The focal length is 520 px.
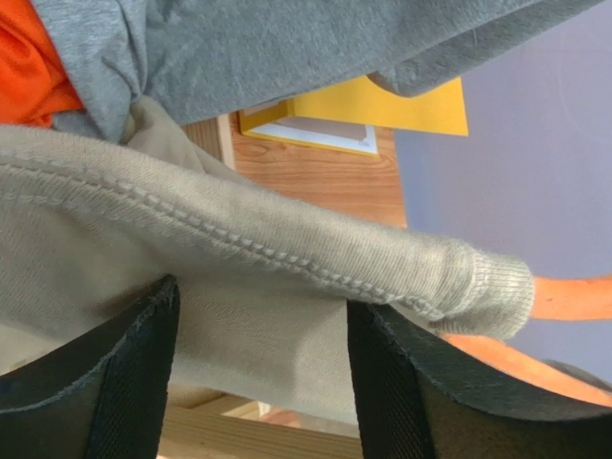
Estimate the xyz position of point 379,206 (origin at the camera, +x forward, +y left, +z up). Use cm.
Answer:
(77.3, -10.5, 3.4)

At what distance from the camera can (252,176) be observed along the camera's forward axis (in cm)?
58.4

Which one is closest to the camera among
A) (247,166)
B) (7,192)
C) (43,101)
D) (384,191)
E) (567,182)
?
(7,192)

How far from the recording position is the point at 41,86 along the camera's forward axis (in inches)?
11.44

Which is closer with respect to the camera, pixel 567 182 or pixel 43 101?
pixel 43 101

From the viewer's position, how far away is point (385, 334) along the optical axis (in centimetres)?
10.7

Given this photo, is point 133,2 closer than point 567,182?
Yes

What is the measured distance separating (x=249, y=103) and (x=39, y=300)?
0.30 meters

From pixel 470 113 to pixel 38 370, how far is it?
2.588 ft

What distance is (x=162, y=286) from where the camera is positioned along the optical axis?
12.9 cm

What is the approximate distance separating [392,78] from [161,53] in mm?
188

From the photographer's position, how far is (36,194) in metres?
0.10

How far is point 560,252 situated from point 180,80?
0.56m

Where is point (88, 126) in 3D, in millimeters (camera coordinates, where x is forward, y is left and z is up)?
(329, 142, 67)

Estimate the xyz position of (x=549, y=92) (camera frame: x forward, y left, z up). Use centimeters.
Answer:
(72.7, -32.7, 18.5)

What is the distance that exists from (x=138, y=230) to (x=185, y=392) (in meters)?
0.40

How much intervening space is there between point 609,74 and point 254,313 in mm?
711

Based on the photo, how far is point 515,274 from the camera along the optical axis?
0.398ft

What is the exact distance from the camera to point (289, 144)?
63.9 cm

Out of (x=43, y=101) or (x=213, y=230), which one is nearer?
(x=213, y=230)

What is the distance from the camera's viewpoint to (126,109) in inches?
13.57

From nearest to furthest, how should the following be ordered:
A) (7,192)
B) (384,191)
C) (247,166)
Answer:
1. (7,192)
2. (247,166)
3. (384,191)

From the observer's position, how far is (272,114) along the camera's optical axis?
0.54 m
